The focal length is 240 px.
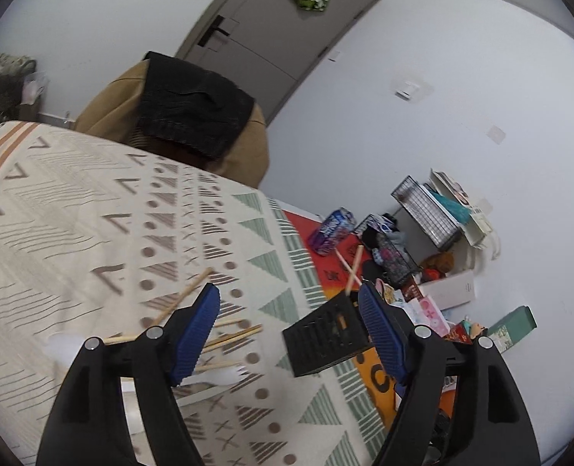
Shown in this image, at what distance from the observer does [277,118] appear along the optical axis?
1.65 metres

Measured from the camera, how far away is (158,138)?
418 mm

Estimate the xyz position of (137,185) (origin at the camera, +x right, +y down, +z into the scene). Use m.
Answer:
(-0.240, -0.074, 0.319)

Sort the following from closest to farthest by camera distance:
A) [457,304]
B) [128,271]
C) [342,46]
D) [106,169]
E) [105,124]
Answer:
[128,271] → [106,169] → [105,124] → [457,304] → [342,46]

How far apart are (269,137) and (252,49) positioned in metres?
0.68

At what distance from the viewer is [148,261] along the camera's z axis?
0.26 metres

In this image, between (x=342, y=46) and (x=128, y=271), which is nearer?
(x=128, y=271)

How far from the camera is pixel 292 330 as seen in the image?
1.011 ft

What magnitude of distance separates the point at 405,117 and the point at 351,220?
2.390 ft

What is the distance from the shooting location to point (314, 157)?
1.28 meters

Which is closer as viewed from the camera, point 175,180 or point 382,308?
point 382,308

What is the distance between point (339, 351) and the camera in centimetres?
24.2

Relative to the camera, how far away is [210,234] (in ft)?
1.19

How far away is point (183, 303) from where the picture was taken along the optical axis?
0.25 meters

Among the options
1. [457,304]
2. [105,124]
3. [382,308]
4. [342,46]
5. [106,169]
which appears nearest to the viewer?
[382,308]

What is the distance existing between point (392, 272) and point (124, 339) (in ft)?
2.40

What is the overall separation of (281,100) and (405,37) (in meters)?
1.02

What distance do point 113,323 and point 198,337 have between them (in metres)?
0.17

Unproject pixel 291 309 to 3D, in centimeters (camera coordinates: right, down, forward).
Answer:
(0.8, 12.2, 36.2)

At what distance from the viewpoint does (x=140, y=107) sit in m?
0.37

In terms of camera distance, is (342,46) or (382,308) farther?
(342,46)

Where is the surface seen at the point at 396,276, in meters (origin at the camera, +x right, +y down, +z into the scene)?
(0.348, 0.140, 0.691)

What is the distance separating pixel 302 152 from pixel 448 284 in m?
1.07
